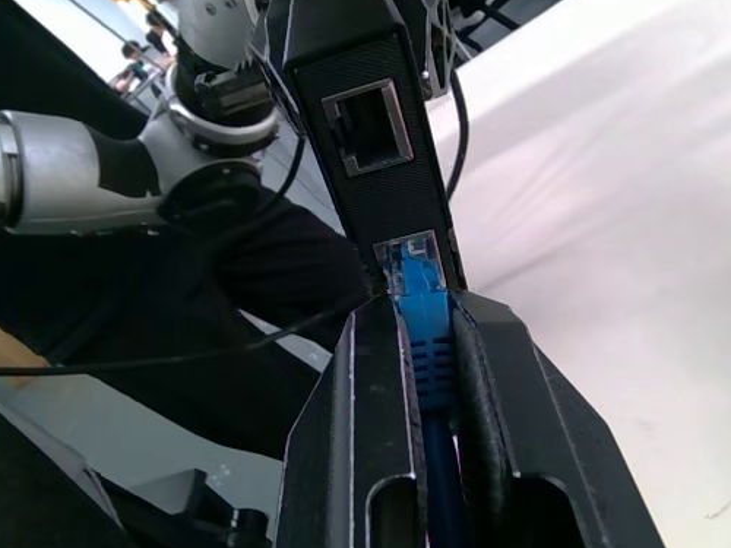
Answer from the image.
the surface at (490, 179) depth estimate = 40cm
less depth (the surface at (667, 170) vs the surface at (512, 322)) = the surface at (512, 322)
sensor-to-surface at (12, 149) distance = 27cm
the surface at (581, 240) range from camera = 31cm
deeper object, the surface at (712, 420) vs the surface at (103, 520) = the surface at (103, 520)
